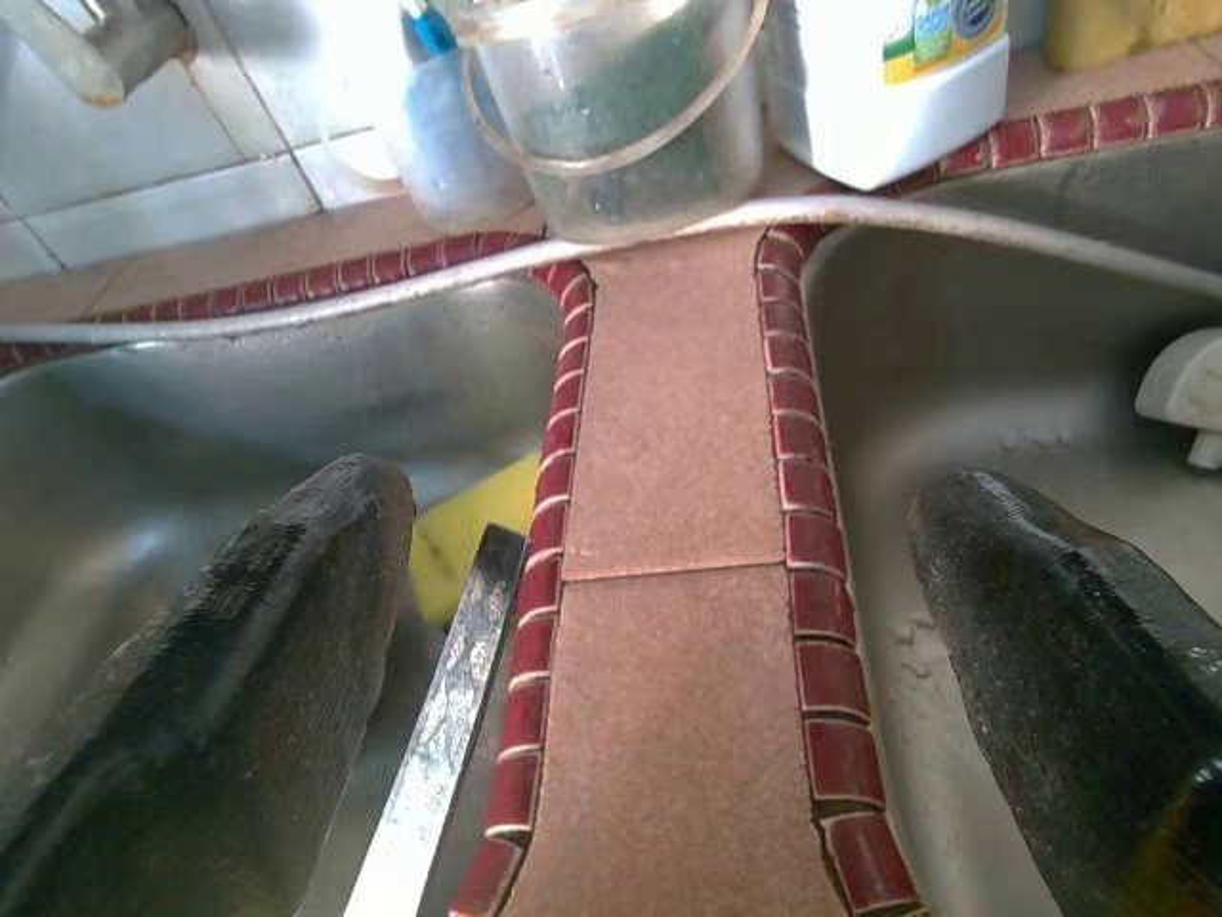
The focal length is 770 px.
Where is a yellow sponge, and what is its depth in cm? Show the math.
Pixel: (447, 533)
Opposite edges: (414, 592), (534, 453)
Apparent span = sqrt((534 - 414)^2 + (592 - 453)^2) = 184 px
Actual span: about 9.8 cm
Depth = focal length * actual span / apparent span = 770 * 9.8 / 184 = 41.0 cm
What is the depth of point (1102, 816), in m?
0.066
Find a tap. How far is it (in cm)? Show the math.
Pixel: (134, 37)
Opposite edges: (37, 53), (189, 53)
Apparent span = 189 - 37 = 152 px
Actual span: about 7.2 cm
Depth = focal length * actual span / apparent span = 770 * 7.2 / 152 = 36.5 cm
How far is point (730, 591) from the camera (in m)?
0.203
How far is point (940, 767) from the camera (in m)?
0.310
